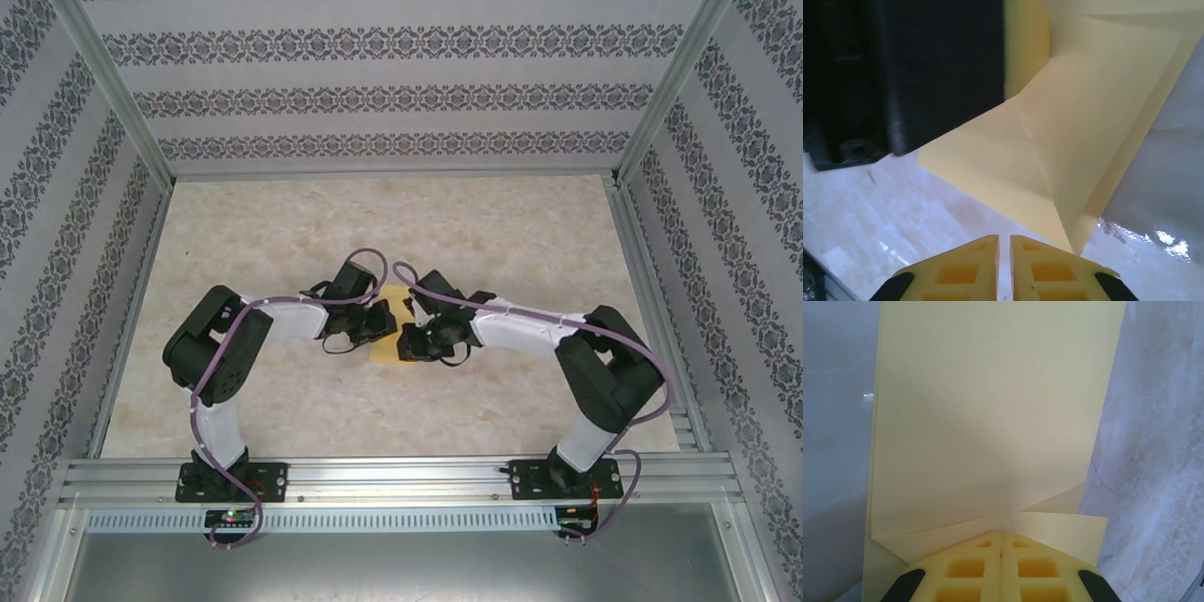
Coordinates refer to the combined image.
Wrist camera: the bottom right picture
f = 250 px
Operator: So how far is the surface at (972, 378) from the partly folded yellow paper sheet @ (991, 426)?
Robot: 0.6 in
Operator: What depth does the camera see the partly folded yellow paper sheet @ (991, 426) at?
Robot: 3.1 in
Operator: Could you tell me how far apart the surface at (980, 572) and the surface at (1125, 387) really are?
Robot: 4.3 in
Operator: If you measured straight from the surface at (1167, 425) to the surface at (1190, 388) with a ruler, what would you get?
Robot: 1.6 in
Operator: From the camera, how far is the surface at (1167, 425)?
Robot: 6.9 in
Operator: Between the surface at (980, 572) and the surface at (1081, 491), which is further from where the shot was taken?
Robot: the surface at (1081, 491)
